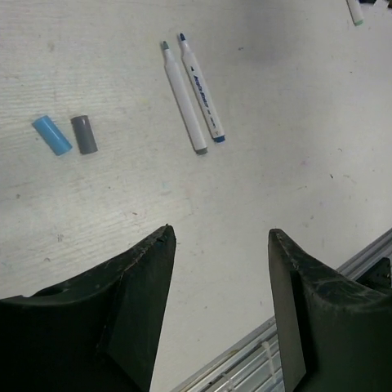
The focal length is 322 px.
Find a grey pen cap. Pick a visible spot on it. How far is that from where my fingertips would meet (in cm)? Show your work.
Where the fingertips would meet: pixel (220, 235), depth ~ 14.9 cm
Grey pen cap: pixel (84, 134), depth ~ 26.0 cm
Forward = object depth - fingertip depth = 26.0 - 14.9 = 11.1 cm
Right of the fingertips ~ -11.5 cm
Down from the fingertips ~ -7.0 cm
Distance = sqrt(forward**2 + right**2 + down**2) = sqrt(11.1**2 + (-11.5)**2 + (-7.0)**2) = 17.4 cm
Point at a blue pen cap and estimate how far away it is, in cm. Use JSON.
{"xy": [51, 135], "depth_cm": 24.4}
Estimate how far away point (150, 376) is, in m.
0.112
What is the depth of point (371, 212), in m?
0.574
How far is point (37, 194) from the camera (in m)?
0.250
